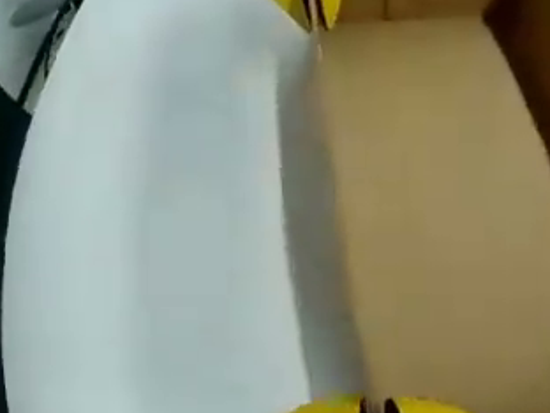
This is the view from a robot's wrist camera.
Where along the depth axis is the spot at (x=506, y=27), counting from the camera?

About 213 millimetres

Give me the range from the camera to the spot at (x=201, y=299).

About 192 millimetres

From the spot at (x=538, y=36), how far is the spot at (x=506, y=27)?

About 39 millimetres

Taking 100 millimetres as the threshold, is the spot at (x=298, y=30) beyond it from the camera?

Yep

how far away is the spot at (x=115, y=142) from the camera in this shot

About 247 millimetres

What's the distance from my viewpoint to the spot at (x=527, y=286)?

About 155 millimetres

Find the depth of the spot at (x=538, y=36).

About 179 millimetres

